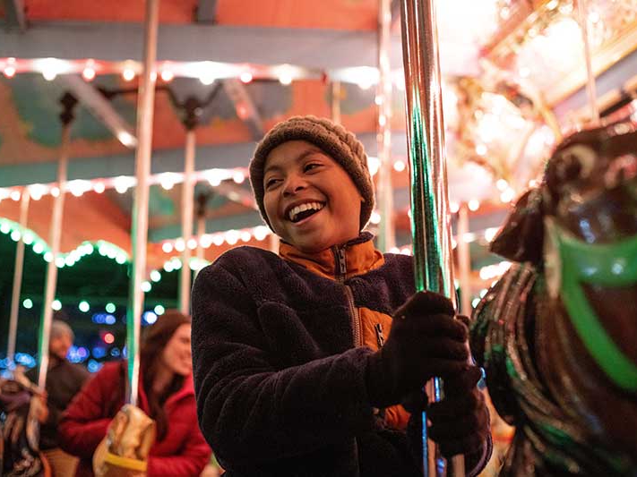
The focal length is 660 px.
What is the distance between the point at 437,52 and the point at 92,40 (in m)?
3.71

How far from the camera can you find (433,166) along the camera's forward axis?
2.34 feet

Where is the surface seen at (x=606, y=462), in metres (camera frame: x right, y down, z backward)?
(0.20, 0.16, -0.47)

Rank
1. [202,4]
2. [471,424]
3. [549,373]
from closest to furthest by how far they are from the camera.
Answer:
[549,373], [471,424], [202,4]

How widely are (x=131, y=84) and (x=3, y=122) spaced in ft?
3.79

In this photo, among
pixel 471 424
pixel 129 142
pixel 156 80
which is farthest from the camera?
pixel 129 142

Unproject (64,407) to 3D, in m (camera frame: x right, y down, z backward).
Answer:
(-1.52, 1.02, -3.97)

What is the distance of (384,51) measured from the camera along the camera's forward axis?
3794 millimetres

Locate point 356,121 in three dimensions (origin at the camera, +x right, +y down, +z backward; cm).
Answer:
(32, -98, -555)

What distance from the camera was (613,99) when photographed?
3606mm

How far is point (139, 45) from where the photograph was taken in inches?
159

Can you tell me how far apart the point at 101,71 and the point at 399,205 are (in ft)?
11.9

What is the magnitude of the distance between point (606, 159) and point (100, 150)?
5.93 meters

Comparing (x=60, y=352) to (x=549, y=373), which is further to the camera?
(x=60, y=352)

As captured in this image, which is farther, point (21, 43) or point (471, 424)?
point (21, 43)

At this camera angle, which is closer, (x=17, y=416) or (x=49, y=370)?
(x=17, y=416)

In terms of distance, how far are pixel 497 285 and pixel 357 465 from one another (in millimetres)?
357

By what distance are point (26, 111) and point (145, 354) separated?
3.11 metres

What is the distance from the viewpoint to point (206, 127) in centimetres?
564

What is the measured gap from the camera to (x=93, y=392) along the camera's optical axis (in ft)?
9.27

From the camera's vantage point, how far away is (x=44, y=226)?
274 inches

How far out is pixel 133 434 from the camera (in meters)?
2.17

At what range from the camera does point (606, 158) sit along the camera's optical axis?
0.49 m
